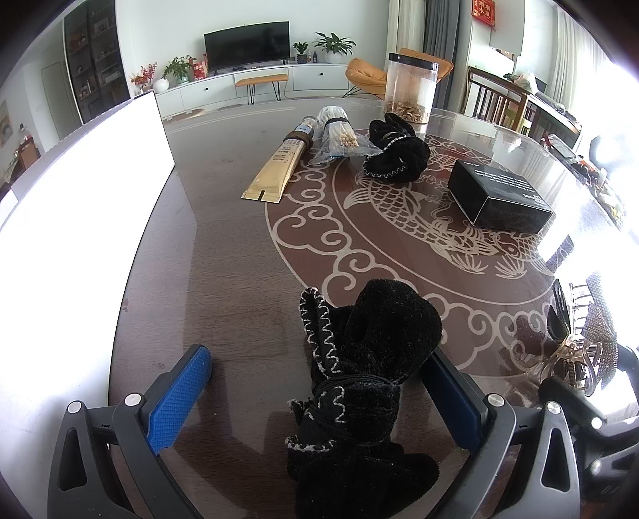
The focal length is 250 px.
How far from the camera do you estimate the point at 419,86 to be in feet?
0.85

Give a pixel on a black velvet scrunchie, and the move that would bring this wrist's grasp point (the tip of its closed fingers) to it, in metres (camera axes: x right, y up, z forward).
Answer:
(360, 359), offset (0.017, 0.006, -0.048)

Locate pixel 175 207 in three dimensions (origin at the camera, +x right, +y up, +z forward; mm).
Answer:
(-121, 62, 185)

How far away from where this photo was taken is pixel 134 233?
0.499 feet

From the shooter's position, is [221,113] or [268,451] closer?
[268,451]

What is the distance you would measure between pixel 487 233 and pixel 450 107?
2.69 metres

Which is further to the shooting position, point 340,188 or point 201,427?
point 340,188

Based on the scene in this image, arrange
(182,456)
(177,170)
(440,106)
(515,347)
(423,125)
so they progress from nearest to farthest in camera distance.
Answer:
1. (182,456)
2. (515,347)
3. (177,170)
4. (423,125)
5. (440,106)

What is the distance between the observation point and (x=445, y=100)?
1.77 meters

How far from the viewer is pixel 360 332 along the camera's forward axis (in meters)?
0.09

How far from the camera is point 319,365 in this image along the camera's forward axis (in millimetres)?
85

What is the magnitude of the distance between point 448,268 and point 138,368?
19.9 cm

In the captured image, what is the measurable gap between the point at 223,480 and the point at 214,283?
109mm

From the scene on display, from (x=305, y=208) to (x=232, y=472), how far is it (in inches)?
6.77

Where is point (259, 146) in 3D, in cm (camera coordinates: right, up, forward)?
(-6.2, 15.1, 24.9)

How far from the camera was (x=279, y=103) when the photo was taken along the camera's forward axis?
375 millimetres

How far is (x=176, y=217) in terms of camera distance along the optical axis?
0.18 m

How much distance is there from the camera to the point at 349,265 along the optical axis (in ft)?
0.48
